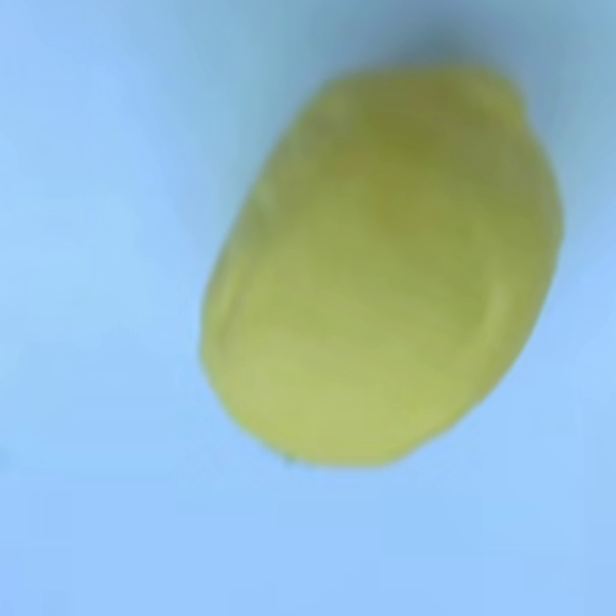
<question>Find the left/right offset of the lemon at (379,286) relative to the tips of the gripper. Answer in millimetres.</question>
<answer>18 to the right</answer>
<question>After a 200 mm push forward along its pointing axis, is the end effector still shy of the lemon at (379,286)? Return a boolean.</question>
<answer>false</answer>
